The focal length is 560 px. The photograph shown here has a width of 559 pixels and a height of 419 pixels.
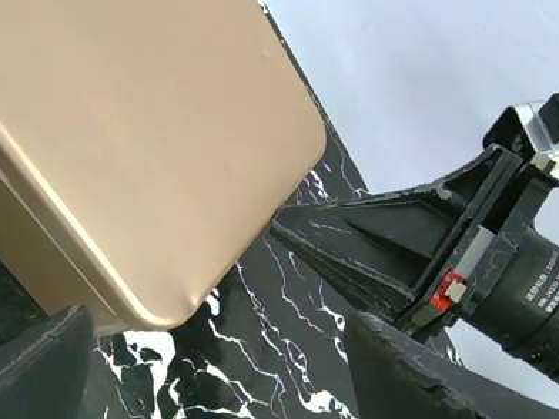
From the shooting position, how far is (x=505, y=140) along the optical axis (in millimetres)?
333

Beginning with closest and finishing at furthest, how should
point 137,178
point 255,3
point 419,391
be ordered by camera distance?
1. point 419,391
2. point 137,178
3. point 255,3

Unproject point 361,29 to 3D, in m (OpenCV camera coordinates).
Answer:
(0.067, -0.150, 0.487)

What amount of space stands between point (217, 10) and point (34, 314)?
17.7 cm

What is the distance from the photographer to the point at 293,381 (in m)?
0.358

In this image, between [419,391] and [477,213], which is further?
[477,213]

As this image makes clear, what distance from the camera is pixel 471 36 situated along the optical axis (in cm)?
45.3

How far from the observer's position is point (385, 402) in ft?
0.379

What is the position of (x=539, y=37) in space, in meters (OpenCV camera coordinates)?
(0.188, -0.124, 0.434)

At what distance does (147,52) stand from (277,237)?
0.113m

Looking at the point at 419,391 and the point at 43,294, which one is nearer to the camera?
the point at 419,391

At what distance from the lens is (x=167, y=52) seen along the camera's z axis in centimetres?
25.8

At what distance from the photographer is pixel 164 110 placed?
0.811ft

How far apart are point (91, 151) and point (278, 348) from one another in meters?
0.196

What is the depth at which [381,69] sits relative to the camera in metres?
0.495

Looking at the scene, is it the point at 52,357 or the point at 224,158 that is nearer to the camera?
the point at 52,357

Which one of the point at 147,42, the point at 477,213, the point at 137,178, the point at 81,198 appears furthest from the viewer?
the point at 477,213

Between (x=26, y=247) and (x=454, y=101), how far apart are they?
376 millimetres

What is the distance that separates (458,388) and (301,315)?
29.3 centimetres

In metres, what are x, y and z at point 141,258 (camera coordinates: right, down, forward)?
(-0.055, 0.020, 0.218)

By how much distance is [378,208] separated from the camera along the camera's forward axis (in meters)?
0.290

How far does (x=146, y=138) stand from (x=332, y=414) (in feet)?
0.793

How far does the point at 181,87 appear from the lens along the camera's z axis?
0.850 feet
